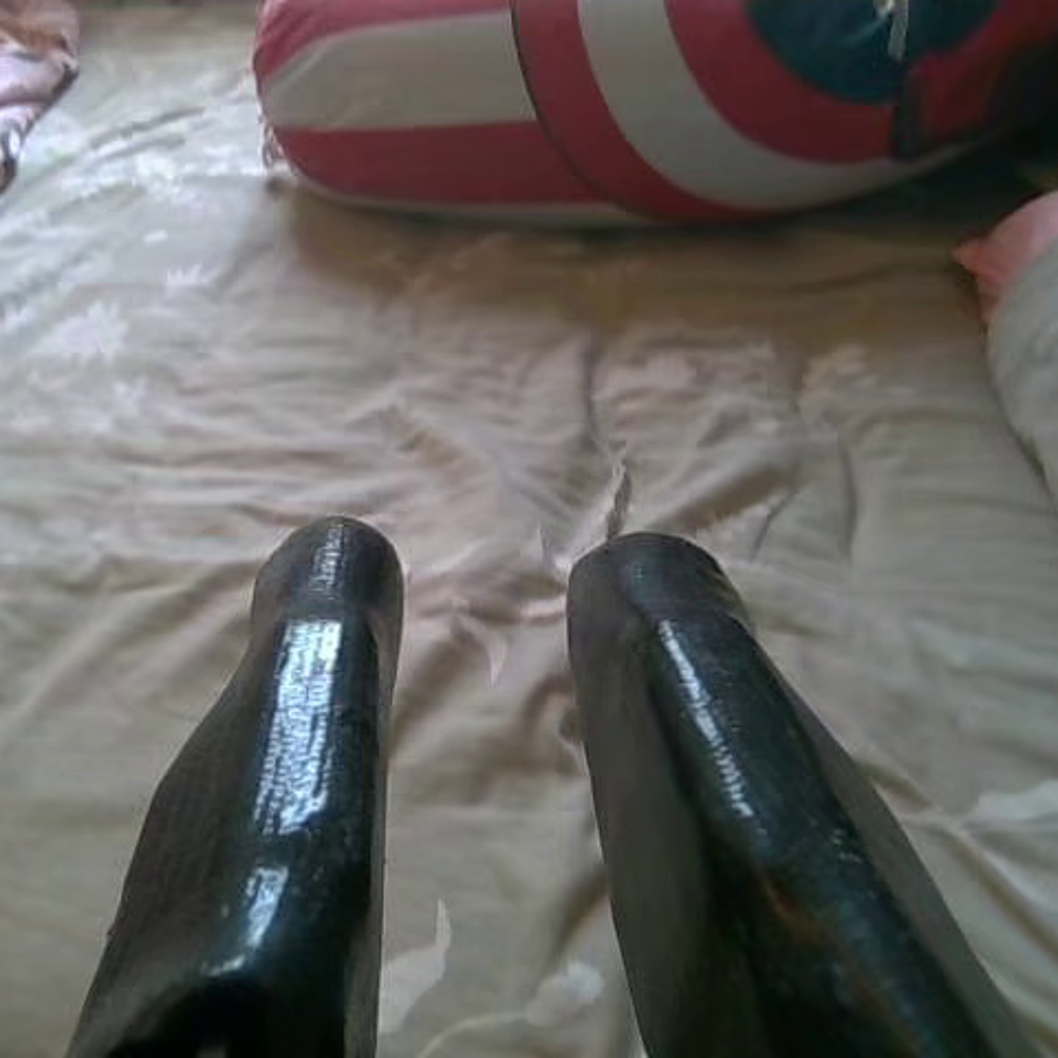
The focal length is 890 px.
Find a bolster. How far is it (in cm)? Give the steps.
Pixel: (633, 111)
Edges: (263, 112), (1034, 112)
Size in pixels = 1034 - 263 = 771 px
True size ≈ 59.5 cm
Distance = focal length × true size / size in pixels = 890 × 59.5 / 771 = 68.7 cm
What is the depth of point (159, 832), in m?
0.07
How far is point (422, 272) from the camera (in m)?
0.72
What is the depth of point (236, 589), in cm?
47.4
